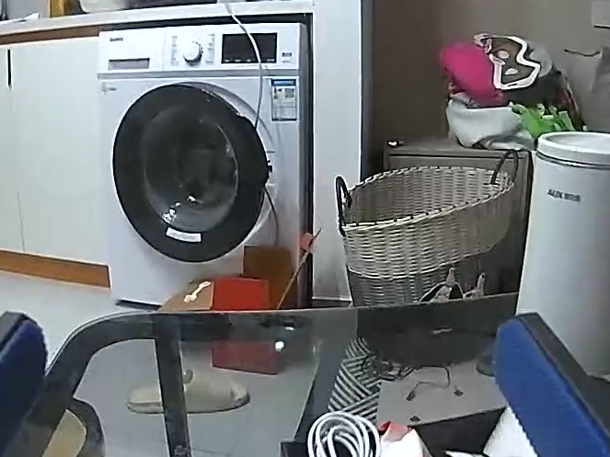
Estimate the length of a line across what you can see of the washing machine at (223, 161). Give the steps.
True size: about 57.4 cm
Endpoints: (105, 168), (309, 157)
Size in the image = sqrt((309 - 105)^2 + (168 - 157)^2) = 204 px
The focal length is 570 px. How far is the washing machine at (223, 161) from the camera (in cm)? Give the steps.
Distance from the camera = focal length * true size / size in the image = 570 * 57.4 / 204 = 160.4 cm
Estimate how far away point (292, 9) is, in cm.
147.4
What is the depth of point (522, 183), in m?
1.47
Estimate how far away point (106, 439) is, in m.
0.43
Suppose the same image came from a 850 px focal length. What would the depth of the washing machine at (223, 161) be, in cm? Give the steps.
Distance from the camera = focal length * true size / size in the image = 850 * 57.4 / 204 = 239.2 cm
